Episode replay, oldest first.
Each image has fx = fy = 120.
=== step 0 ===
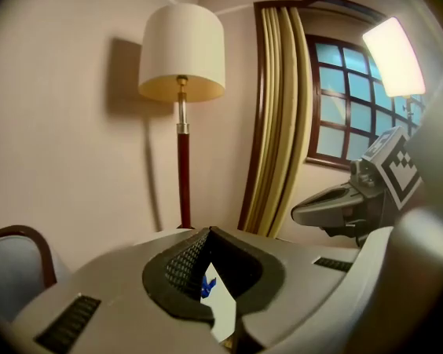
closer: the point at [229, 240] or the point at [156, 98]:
The point at [229, 240].
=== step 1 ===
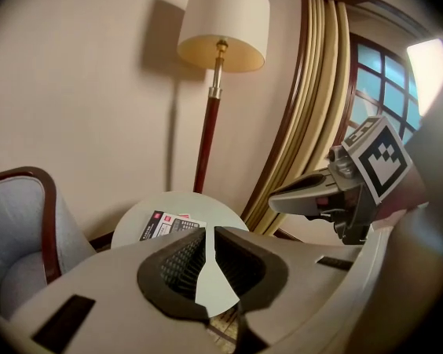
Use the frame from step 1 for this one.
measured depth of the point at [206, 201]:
22.2 inches.
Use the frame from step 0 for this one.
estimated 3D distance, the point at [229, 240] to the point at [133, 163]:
29.4 inches.
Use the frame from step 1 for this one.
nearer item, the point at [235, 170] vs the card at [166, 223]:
The card at [166, 223].
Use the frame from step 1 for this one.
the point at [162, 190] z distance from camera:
35.4 inches.
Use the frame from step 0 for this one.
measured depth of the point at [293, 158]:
26.9 inches.
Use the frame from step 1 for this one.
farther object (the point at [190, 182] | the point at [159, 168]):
The point at [190, 182].
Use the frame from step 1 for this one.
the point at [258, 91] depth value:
26.5 inches.
